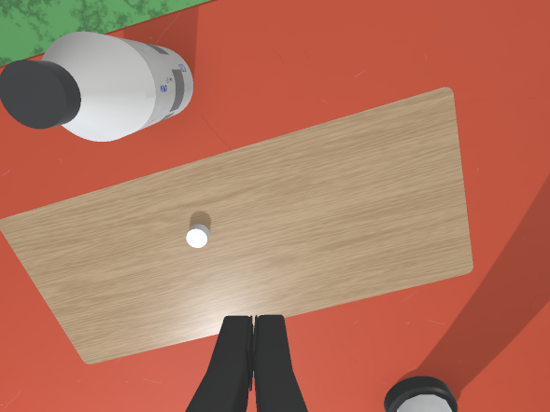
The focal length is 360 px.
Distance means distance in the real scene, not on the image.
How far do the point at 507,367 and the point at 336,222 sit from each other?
0.306 meters

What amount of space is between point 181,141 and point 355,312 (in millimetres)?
278

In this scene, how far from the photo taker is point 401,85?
1.091 ft

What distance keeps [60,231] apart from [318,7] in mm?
348

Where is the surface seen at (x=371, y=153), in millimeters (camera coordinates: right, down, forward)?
(96, -53, 355)

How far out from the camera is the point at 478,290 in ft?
1.350

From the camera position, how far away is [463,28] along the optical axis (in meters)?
0.315

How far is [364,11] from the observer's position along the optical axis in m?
0.311

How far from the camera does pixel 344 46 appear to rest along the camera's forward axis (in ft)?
1.053

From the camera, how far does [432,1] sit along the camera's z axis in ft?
1.010

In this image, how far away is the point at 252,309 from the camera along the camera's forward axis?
0.424 metres

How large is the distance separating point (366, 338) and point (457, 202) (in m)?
0.196

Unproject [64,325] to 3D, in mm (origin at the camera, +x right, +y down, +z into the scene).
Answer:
(-256, 146, 434)

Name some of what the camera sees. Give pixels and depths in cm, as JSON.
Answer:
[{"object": "cap", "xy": [198, 236], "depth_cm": 37.5}, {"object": "bottle", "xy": [96, 86], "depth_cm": 18.5}]

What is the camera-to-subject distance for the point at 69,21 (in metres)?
1.022

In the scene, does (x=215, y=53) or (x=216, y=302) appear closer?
(x=215, y=53)

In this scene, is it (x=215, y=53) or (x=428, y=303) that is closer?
(x=215, y=53)

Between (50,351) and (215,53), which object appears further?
(50,351)
